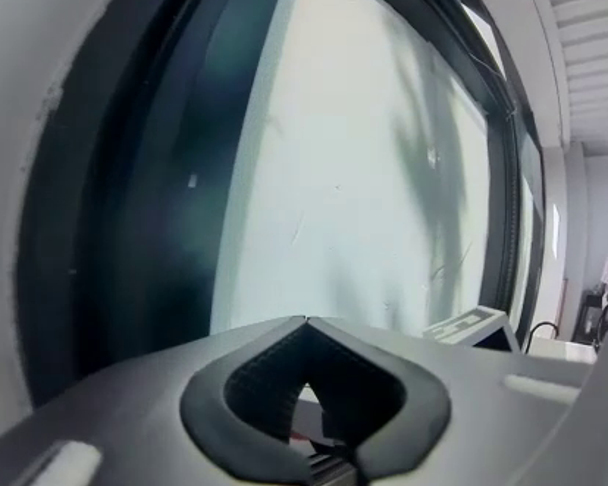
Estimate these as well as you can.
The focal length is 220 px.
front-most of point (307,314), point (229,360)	Point (229,360)
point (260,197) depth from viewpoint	21.3 centimetres
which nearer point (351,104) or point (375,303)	Point (351,104)
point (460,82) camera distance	46.6 centimetres
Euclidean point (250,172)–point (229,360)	17.3 centimetres
